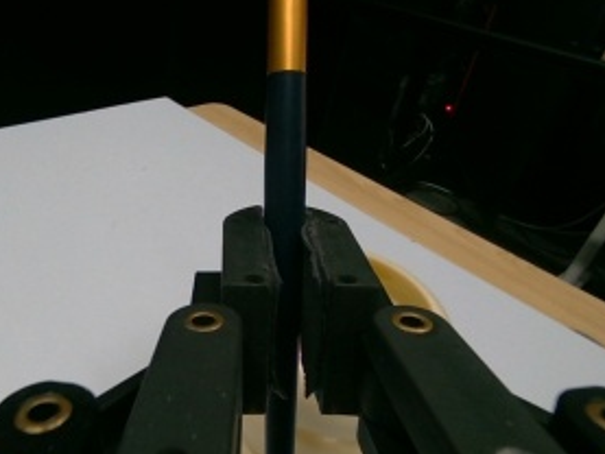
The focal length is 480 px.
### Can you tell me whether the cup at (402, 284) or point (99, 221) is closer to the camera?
the cup at (402, 284)

